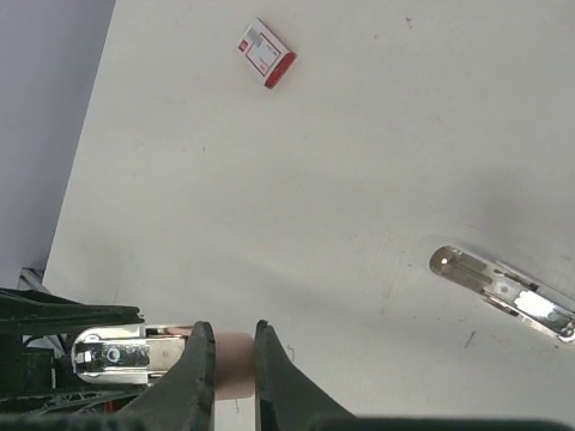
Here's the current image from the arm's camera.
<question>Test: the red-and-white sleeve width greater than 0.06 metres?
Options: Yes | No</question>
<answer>No</answer>
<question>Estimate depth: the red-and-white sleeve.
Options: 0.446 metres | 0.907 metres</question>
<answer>0.446 metres</answer>
